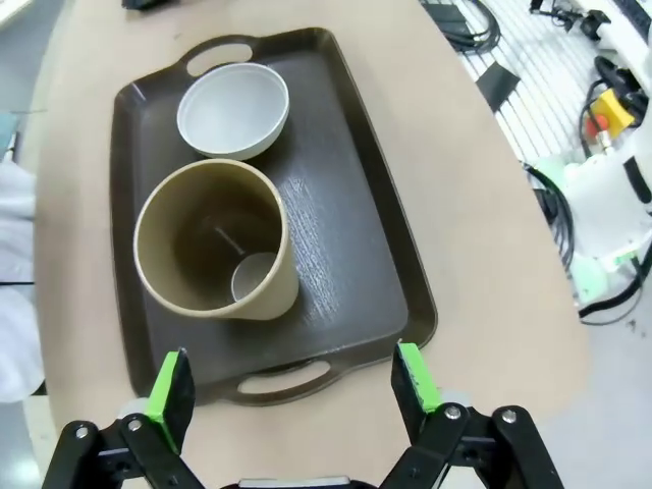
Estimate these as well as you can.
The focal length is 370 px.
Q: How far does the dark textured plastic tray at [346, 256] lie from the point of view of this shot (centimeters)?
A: 34.8cm.
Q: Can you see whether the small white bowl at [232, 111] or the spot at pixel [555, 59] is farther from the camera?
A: The spot at pixel [555, 59].
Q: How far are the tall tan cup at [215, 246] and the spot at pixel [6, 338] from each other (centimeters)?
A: 34.3cm
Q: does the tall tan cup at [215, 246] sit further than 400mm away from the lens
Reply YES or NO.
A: NO
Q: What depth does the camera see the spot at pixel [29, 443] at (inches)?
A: Its depth is about 45.2in.
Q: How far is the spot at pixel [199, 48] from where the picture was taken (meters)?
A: 0.396m from the camera.
